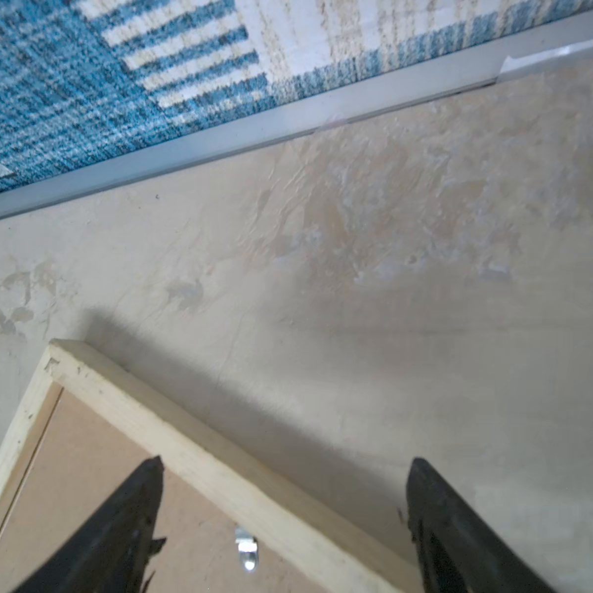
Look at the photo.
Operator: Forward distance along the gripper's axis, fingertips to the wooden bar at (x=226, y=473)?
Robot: 0.026 m.
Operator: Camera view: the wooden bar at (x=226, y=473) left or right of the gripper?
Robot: Left, judging by the image.
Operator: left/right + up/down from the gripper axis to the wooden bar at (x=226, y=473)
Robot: It's 0.021 m to the left and 0.030 m down.
